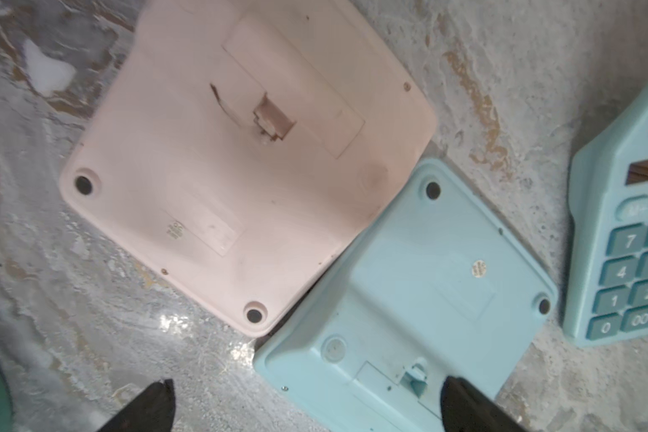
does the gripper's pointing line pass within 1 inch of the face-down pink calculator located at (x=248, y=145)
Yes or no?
no
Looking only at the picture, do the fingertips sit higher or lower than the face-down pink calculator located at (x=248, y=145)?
lower
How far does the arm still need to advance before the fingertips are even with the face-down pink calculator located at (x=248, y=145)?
4.6 centimeters
